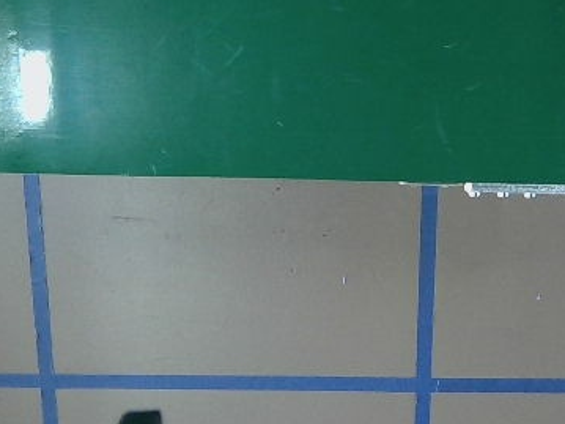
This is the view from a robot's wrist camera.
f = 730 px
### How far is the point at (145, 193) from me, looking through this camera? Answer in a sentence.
The depth is 18.0 inches.

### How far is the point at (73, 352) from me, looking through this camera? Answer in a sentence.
The depth is 19.5 inches.

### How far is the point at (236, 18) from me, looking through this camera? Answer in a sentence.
The depth is 14.0 inches.

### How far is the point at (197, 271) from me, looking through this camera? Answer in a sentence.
The depth is 18.6 inches.

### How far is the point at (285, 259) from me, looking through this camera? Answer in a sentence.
The depth is 18.3 inches.

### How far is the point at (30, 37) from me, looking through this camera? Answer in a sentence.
The depth is 14.4 inches.

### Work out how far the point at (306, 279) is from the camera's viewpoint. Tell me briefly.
Maybe 18.4 inches.

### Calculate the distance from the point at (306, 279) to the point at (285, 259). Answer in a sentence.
I get 0.7 inches.

